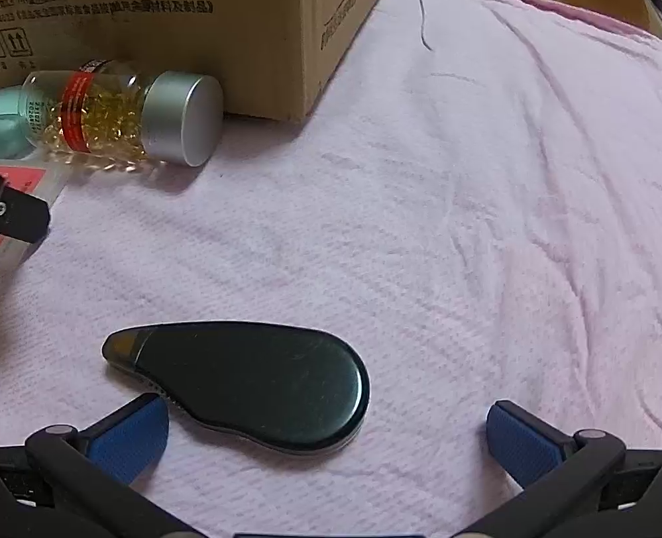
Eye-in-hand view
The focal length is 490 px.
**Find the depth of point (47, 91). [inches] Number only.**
7.3

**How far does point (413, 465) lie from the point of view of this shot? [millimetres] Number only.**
142

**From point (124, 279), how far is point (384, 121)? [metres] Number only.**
0.139

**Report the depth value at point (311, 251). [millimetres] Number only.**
188

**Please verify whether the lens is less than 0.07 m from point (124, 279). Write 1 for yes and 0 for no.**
0

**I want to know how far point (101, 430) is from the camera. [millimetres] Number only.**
98

